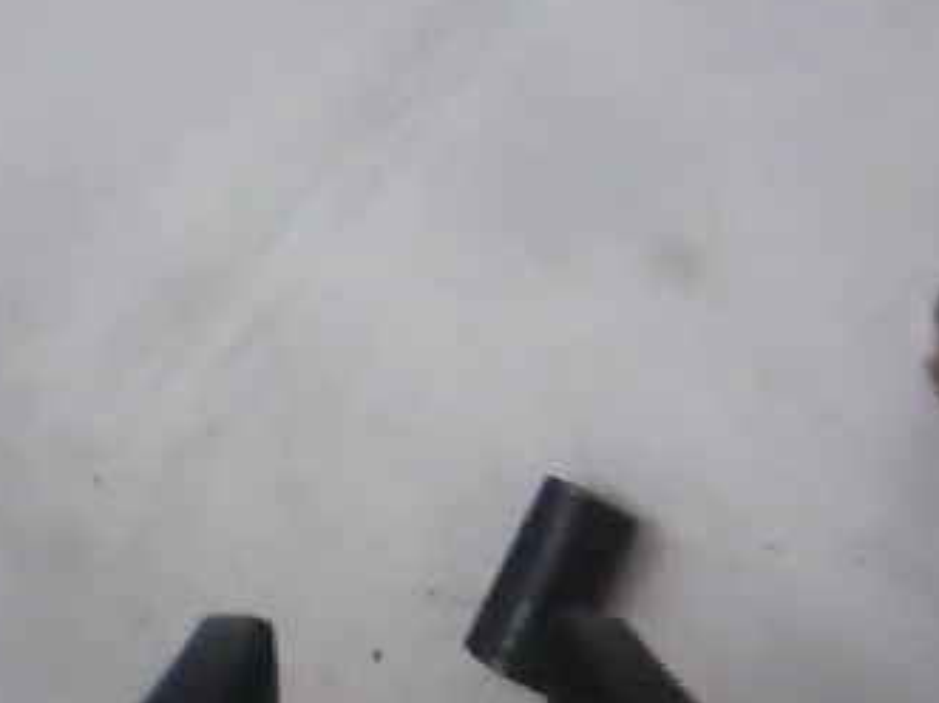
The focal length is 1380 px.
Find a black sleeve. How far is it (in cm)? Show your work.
Position in the image: (551, 574)
Endpoints: (507, 679), (598, 493)
Apparent size = sqrt((598 - 507)^2 + (679 - 493)^2) = 207 px
Actual size: about 3.4 cm
Depth = focal length * actual size / apparent size = 1380 * 3.4 / 207 = 22.7 cm
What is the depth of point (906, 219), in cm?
24.0
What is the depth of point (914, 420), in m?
0.233
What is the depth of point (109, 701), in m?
0.268
